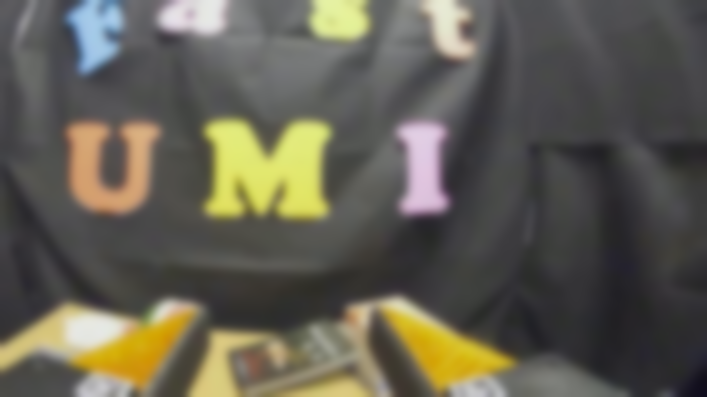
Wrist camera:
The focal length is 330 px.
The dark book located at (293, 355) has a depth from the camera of 0.621m.
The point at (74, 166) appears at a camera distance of 0.754m.
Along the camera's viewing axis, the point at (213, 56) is 0.846m out.
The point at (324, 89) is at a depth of 0.931m.
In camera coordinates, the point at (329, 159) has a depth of 0.941m.
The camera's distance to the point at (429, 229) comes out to 1.009m.
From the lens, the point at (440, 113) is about 0.996m away.
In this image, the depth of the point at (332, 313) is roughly 0.960m.
